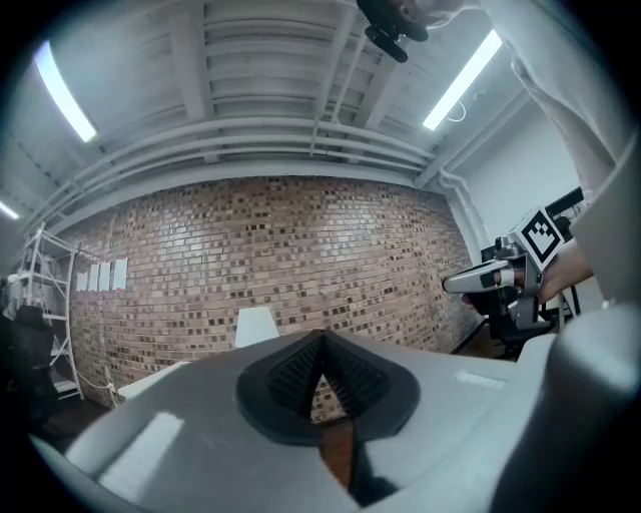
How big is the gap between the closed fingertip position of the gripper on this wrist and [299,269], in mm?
1110

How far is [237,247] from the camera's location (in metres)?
1.14

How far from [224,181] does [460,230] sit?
11.489 feet

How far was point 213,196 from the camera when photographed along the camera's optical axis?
1.21 m

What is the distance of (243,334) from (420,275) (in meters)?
1.72

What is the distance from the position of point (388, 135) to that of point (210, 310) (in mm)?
2831

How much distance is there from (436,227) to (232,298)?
2.57 meters

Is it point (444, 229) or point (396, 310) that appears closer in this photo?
point (396, 310)

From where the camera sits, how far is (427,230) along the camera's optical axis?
1.76m

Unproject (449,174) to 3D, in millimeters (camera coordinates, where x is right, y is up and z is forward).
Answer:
(1820, 1154, 1596)

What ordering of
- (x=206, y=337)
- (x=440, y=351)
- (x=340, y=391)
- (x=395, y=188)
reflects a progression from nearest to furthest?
(x=340, y=391)
(x=206, y=337)
(x=440, y=351)
(x=395, y=188)

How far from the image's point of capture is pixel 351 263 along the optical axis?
4.366 ft

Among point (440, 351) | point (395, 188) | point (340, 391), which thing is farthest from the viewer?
point (395, 188)

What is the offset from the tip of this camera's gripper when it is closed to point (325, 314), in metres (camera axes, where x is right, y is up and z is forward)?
(0.030, -0.398, 1.029)

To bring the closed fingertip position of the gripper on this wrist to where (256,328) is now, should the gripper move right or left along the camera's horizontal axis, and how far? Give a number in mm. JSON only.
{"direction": "left", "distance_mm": 284}

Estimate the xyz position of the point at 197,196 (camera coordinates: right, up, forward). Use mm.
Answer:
(-1182, 577, 1175)

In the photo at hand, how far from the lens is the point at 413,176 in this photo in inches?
83.10

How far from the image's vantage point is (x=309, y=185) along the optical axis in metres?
1.50

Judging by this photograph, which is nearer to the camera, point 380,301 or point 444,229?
point 380,301

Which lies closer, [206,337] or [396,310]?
[206,337]

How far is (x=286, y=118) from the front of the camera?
3.410 feet

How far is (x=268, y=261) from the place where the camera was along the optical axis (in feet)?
3.82

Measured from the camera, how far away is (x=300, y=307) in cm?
111.6

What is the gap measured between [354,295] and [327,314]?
11.18 inches

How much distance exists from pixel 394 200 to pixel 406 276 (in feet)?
3.20

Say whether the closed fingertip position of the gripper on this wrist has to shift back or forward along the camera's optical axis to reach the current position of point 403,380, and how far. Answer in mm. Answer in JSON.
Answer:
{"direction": "back", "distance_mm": 64}

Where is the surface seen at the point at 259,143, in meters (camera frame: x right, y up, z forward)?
(-0.678, 1.273, 1.410)
